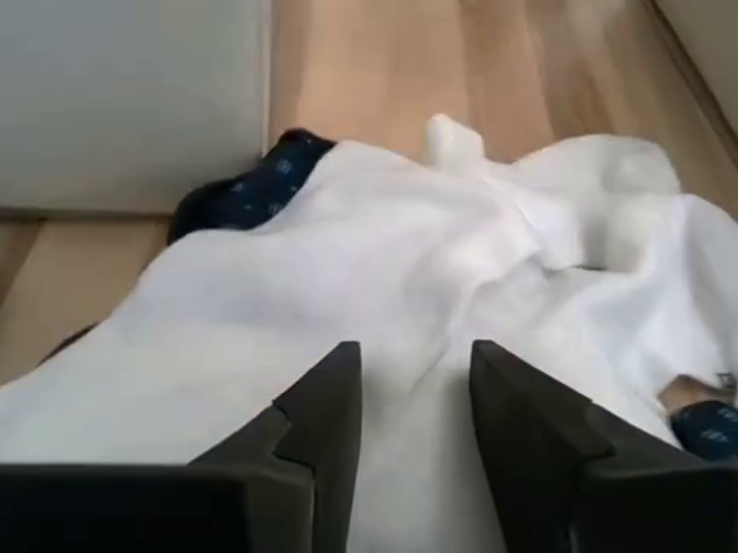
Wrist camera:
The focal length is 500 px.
pixel (660,241) vs the white garment at (375,329), which is further away Answer: That would be pixel (660,241).
